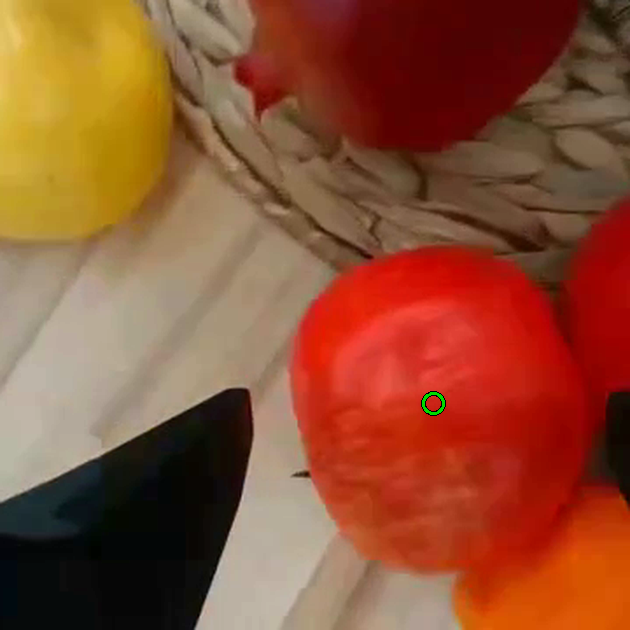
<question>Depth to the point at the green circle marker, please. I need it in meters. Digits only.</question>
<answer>0.110</answer>
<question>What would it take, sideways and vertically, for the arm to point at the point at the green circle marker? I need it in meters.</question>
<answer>left: 0.001, up: 0.003</answer>
